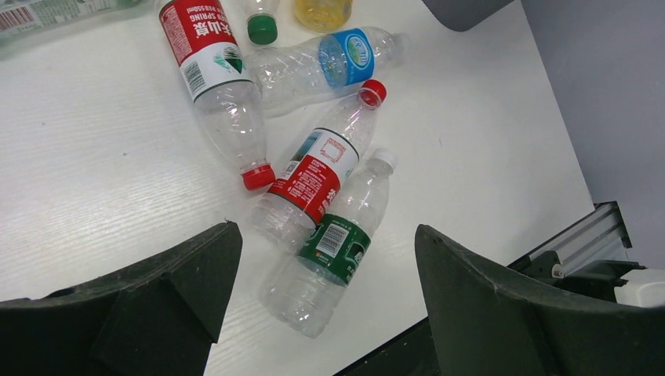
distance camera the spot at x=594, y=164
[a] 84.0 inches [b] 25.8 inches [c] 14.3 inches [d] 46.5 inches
b

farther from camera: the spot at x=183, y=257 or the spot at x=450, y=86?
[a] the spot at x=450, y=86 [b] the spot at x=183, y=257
a

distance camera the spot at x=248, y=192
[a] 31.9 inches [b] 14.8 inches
b

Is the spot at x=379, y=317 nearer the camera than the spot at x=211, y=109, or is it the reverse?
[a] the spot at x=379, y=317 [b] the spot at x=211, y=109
b

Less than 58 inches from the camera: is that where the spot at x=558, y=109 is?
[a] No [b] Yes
b

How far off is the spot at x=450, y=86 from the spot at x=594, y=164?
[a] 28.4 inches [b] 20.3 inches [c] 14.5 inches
c

